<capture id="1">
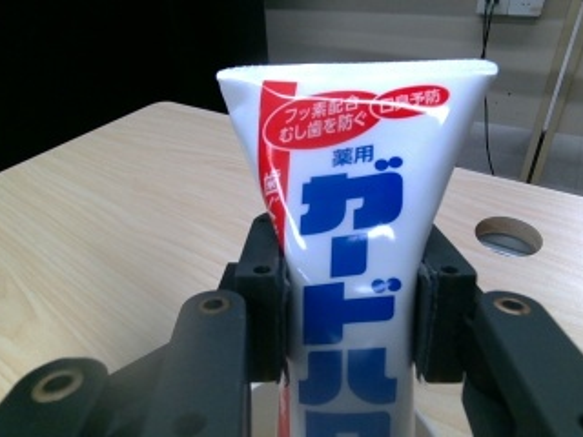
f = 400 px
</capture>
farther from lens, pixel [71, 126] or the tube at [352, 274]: pixel [71, 126]
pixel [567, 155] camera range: 1241 millimeters
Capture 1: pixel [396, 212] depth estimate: 79 millimeters
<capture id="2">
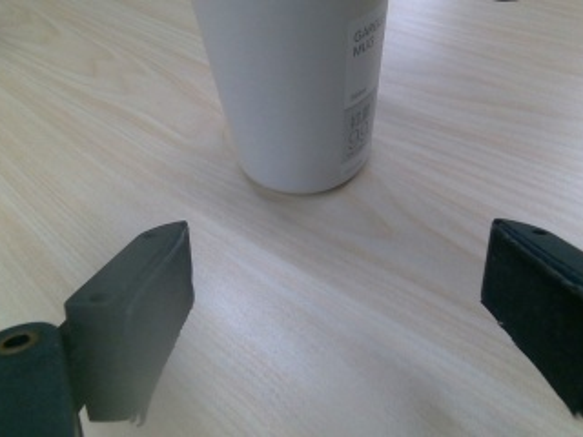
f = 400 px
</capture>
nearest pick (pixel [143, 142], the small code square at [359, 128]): the small code square at [359, 128]
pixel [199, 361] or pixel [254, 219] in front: pixel [199, 361]
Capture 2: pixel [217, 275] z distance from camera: 172 millimeters
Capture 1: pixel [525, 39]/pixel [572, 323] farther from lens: pixel [525, 39]
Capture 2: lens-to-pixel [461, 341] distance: 144 millimeters
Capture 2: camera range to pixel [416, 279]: 162 millimeters
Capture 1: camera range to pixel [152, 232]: 370 millimeters
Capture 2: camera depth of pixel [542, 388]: 132 millimeters
